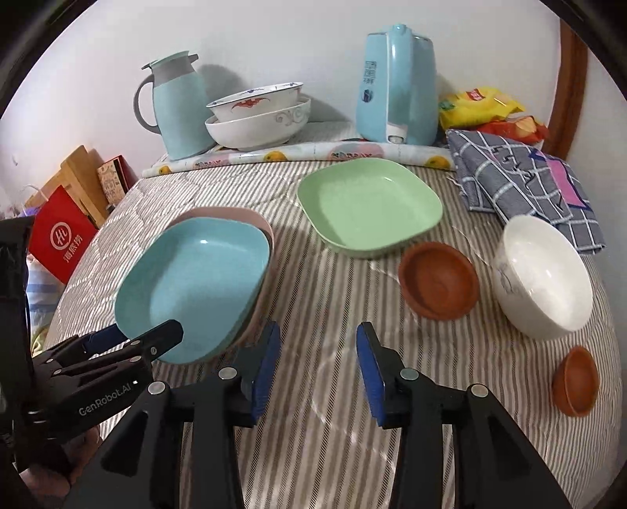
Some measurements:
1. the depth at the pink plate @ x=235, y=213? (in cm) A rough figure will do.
In camera coordinates, the pink plate @ x=235, y=213 has a depth of 23 centimeters.
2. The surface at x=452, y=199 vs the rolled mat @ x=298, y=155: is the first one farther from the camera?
no
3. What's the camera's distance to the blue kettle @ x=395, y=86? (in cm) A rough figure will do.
The distance from the camera to the blue kettle @ x=395, y=86 is 22 centimeters.
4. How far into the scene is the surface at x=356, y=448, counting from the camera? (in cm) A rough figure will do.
The camera sees the surface at x=356, y=448 at a depth of 13 centimeters.
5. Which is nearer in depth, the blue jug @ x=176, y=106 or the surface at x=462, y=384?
Measured from the camera, the closer of the blue jug @ x=176, y=106 and the surface at x=462, y=384 is the surface at x=462, y=384.
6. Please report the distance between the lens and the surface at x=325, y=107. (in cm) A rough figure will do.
The surface at x=325, y=107 is at a depth of 43 centimeters.
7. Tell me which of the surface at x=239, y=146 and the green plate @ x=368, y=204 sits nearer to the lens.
Looking at the surface at x=239, y=146 and the green plate @ x=368, y=204, the camera sits closer to the green plate @ x=368, y=204.
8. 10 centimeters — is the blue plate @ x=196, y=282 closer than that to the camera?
no
